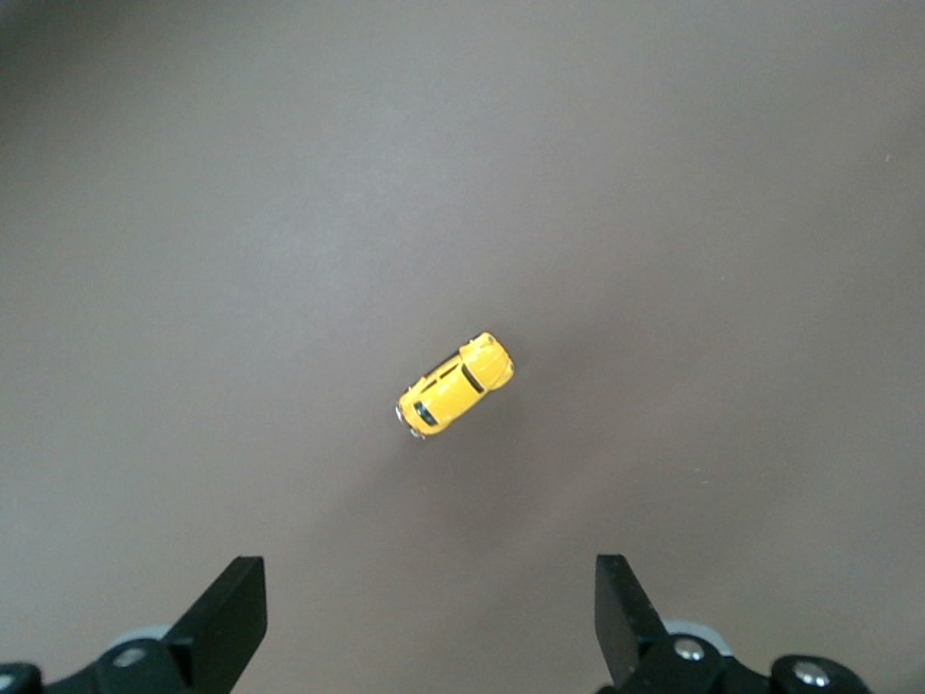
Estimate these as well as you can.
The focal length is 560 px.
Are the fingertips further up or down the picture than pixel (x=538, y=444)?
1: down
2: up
1
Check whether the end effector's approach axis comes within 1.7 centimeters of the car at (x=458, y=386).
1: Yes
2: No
1
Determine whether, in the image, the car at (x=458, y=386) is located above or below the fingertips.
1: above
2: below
1
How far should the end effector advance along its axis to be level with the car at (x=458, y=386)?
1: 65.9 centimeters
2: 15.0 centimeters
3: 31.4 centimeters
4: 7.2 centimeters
3
